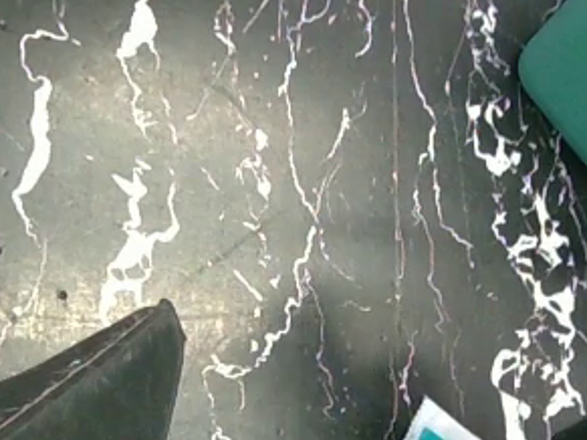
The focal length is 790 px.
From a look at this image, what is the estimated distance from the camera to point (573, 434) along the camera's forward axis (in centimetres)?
32.4

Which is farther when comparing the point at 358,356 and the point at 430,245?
the point at 430,245

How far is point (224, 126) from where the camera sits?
1.154ft

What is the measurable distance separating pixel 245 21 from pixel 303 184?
8.0 cm

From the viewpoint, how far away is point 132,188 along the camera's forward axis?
0.33 meters

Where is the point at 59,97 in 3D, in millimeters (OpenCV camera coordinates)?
(-91, -48, 326)

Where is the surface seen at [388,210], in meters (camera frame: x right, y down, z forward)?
(0.046, -0.004, 0.375)

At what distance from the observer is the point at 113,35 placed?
34.1 centimetres

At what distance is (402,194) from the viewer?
38.1 centimetres

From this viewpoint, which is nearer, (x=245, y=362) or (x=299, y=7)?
(x=245, y=362)

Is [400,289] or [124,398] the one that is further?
[400,289]

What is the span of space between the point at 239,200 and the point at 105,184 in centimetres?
5.5

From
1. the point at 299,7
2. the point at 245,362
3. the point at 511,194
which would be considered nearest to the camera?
the point at 245,362

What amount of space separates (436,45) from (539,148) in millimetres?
81

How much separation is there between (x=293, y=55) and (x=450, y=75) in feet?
0.30

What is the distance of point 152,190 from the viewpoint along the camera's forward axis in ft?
1.09

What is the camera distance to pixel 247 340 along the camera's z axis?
33.2 centimetres

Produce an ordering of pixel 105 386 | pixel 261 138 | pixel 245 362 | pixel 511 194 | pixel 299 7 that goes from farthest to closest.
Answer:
pixel 511 194 → pixel 299 7 → pixel 261 138 → pixel 245 362 → pixel 105 386

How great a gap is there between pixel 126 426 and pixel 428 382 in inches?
10.10

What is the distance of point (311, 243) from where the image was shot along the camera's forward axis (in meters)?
0.35

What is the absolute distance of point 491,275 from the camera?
0.39 meters

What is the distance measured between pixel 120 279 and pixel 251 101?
0.10 meters

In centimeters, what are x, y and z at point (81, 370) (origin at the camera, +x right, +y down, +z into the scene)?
(-2.9, 2.1, 11.3)
